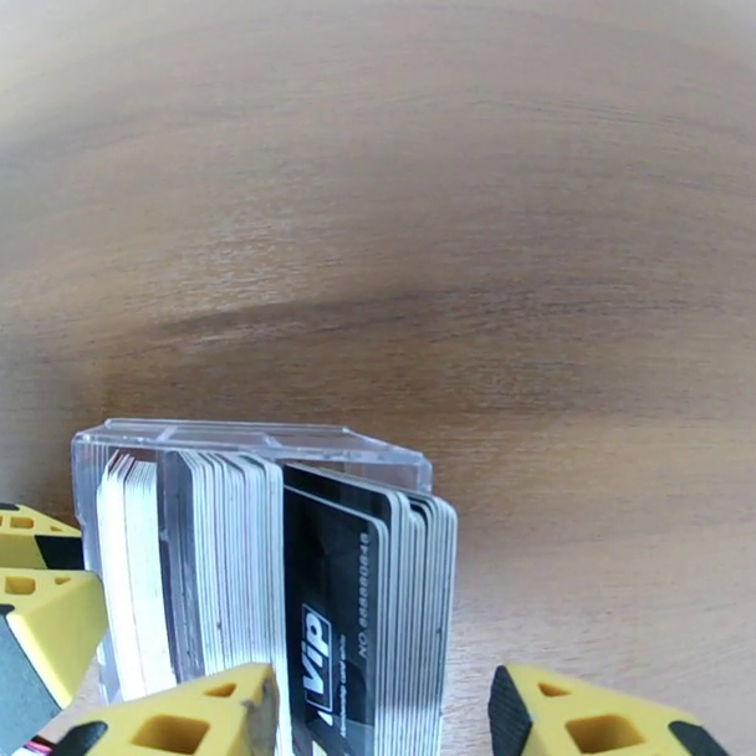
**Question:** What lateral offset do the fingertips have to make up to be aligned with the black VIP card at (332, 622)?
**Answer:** 18 mm left

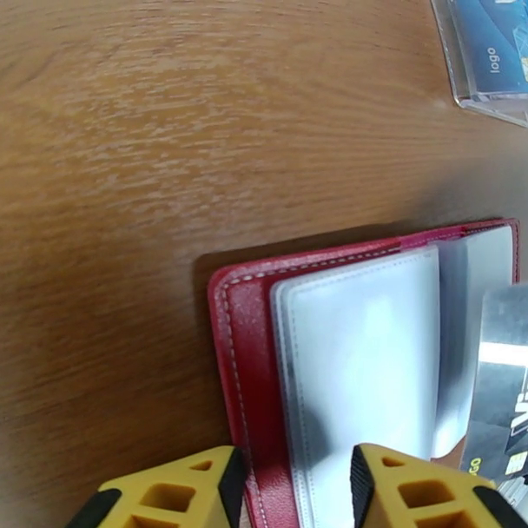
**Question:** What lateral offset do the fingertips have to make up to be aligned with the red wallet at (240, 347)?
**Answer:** 16 mm left

